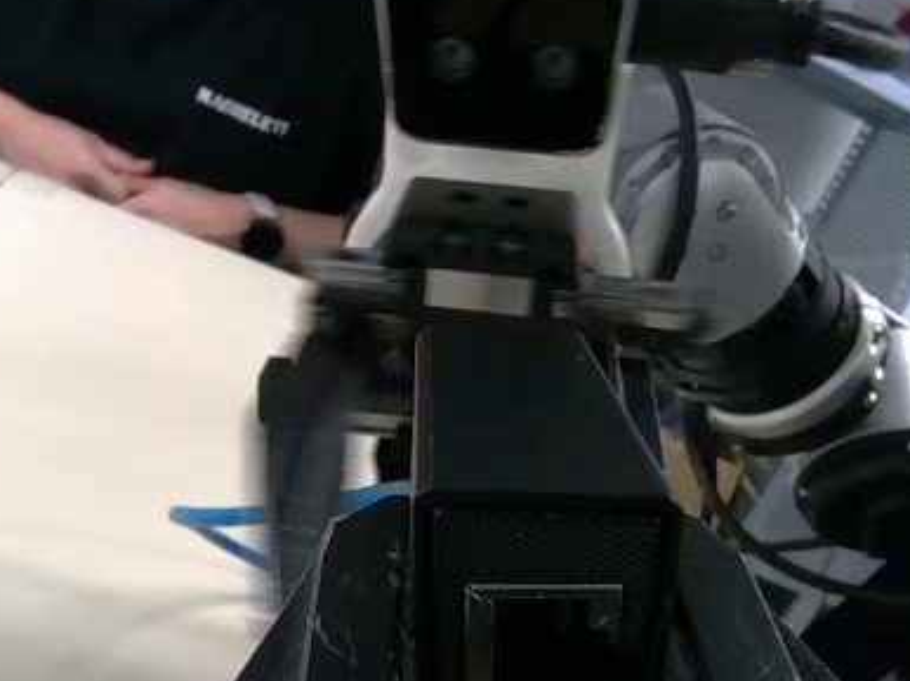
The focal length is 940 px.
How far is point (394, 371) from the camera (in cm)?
17.8
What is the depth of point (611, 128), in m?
0.158
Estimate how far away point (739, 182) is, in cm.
25.3
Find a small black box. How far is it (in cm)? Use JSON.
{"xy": [538, 599], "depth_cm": 7.3}
